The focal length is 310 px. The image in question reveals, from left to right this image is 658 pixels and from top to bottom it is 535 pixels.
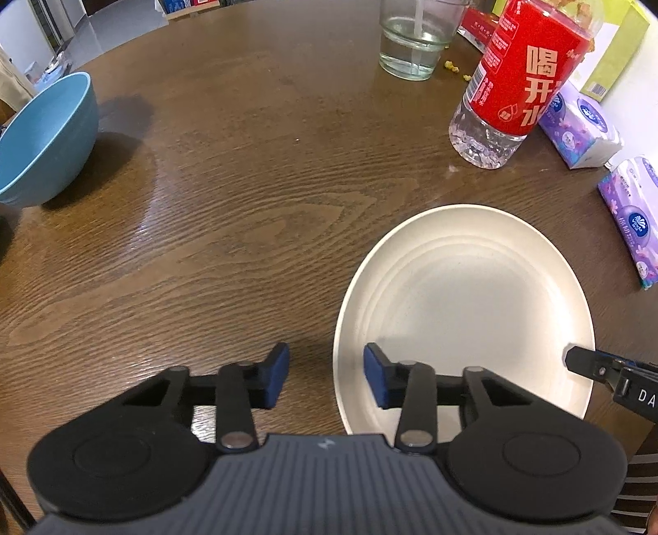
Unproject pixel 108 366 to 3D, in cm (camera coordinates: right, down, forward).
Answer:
(-15.2, 6.4, 16.5)

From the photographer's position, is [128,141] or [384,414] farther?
[128,141]

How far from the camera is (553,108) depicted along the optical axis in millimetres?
229

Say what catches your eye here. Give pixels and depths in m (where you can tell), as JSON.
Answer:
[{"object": "glass", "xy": [415, 41]}, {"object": "blue bowl", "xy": [45, 139]}, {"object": "red-labelled water bottle", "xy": [513, 82]}, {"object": "cream plate", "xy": [464, 312], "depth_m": 0.187}]

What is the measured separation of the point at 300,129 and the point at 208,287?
146mm

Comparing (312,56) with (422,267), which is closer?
(422,267)

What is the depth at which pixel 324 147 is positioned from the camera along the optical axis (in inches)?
9.02

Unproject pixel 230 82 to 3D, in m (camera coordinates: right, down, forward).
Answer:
(-0.099, -0.191, 0.255)

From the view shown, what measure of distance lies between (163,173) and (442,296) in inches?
9.09

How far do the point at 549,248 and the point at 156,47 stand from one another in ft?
1.67

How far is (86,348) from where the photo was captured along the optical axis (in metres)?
0.17

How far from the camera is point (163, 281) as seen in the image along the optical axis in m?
0.19

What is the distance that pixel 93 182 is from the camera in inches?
8.31

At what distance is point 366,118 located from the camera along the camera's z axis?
0.24 m

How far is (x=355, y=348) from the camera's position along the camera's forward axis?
16.3 centimetres

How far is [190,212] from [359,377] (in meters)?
0.16

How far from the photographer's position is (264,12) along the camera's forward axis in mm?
319

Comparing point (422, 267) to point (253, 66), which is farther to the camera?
point (253, 66)
